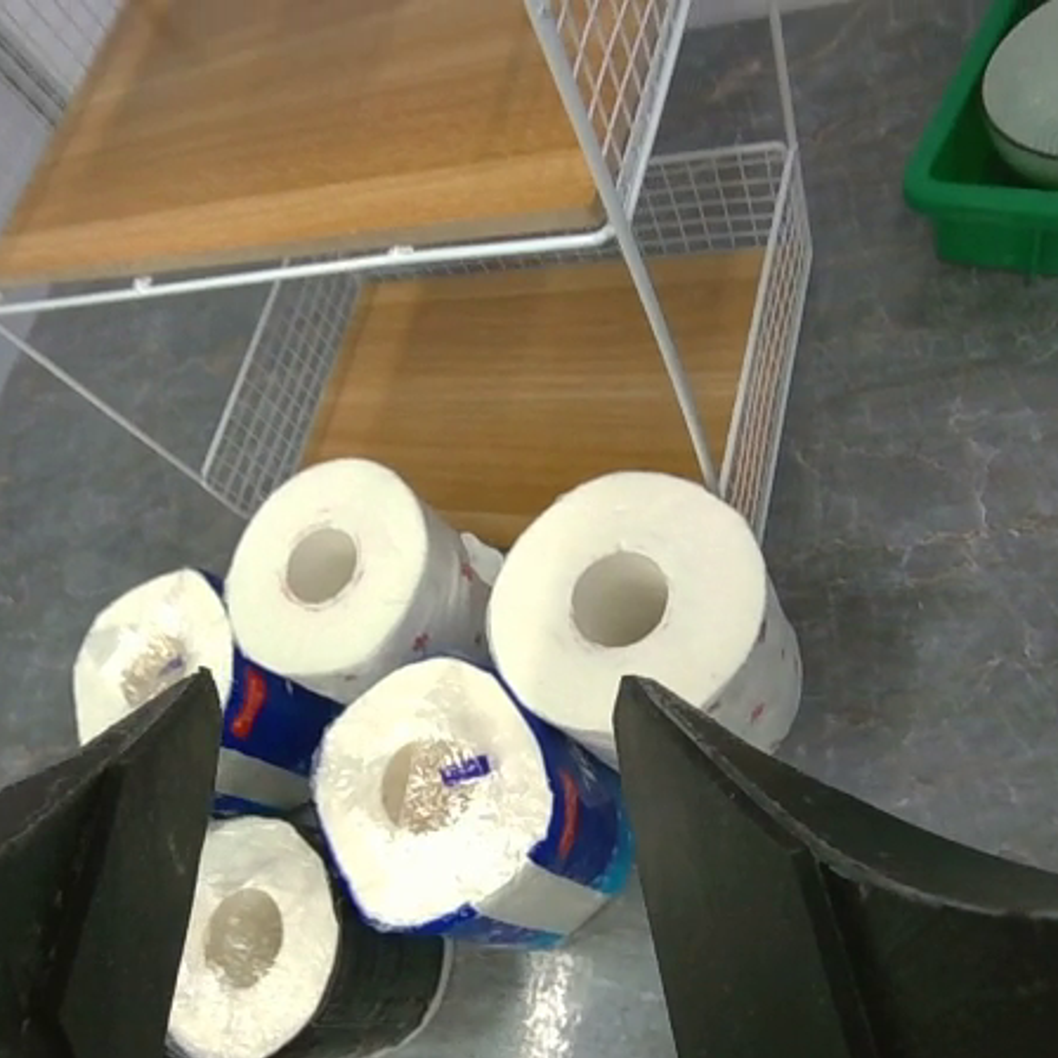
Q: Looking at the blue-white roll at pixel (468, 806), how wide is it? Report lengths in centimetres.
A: approximately 9.8 centimetres
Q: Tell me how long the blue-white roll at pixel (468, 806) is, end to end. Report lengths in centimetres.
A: approximately 14.1 centimetres
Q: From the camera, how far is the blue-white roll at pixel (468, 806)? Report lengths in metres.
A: approximately 0.351 metres
